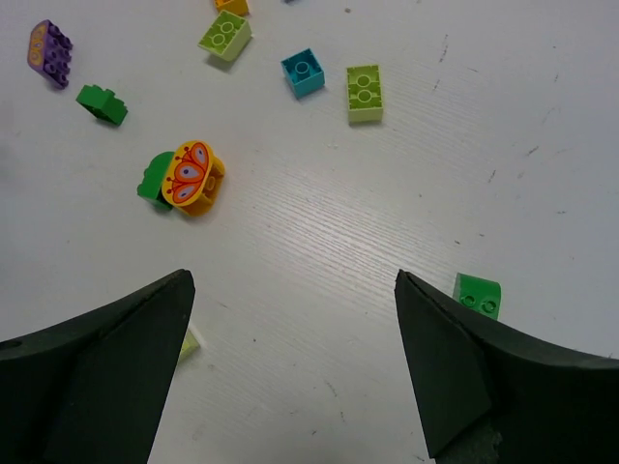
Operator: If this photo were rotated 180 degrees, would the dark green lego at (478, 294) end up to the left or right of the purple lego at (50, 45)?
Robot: Left
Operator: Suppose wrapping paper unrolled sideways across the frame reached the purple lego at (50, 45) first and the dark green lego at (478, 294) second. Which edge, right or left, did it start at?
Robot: Left
